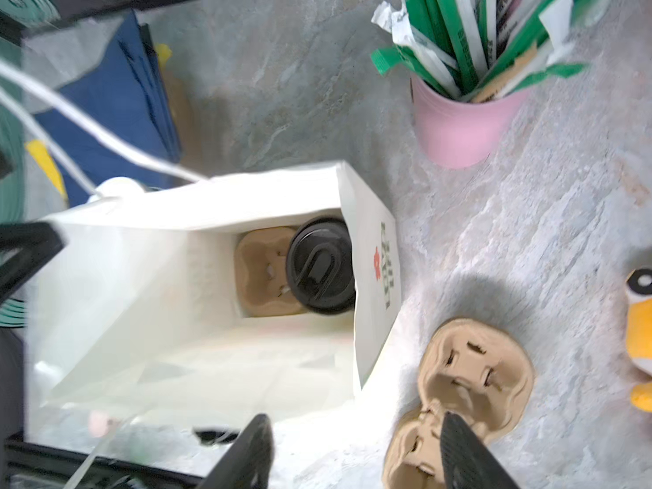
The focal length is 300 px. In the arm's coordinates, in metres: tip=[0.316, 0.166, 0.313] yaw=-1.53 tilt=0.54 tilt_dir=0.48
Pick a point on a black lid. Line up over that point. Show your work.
Black lid: at (319, 266)
Spot straight below the gripper: (409, 305)
Offset right in the image ≈ -0.070 m
Offset up in the image ≈ 0.049 m
Image right, in the arm's axes = (cos(yaw), sin(yaw)) = (cos(-1.53), sin(-1.53)) = (0.041, -0.999)
Image up, in the arm's axes = (-sin(yaw), cos(yaw)) = (0.999, 0.041)
Move = offset right × image right + offset up × image up = -0.070 × (0.041, -0.999) + 0.049 × (0.999, 0.041) = (0.046, 0.072) m
Target = tip + move = (0.316, 0.166) + (0.046, 0.072) = (0.362, 0.238) m
Distance to move = √(0.046² + 0.072²) = 0.085 m
Lined up to begin with (within 0.02 m)? 0.085 ≥ 0.02, so no
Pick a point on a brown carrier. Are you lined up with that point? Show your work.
Brown carrier: at (259, 271)
Spot straight below the gripper: (409, 305)
Offset right in the image ≈ -0.193 m
Offset up in the image ≈ 0.043 m
Image right, in the arm's axes = (cos(yaw), sin(yaw)) = (cos(-1.53), sin(-1.53)) = (0.041, -0.999)
Image up, in the arm's axes = (-sin(yaw), cos(yaw)) = (0.999, 0.041)
Move = offset right × image right + offset up × image up = -0.193 × (0.041, -0.999) + 0.043 × (0.999, 0.041) = (0.035, 0.195) m
Target = tip + move = (0.316, 0.166) + (0.035, 0.195) = (0.351, 0.361) m
Distance to move = √(0.035² + 0.195²) = 0.198 m
Lined up (within 0.02 m)? 0.198 ≥ 0.02, so no
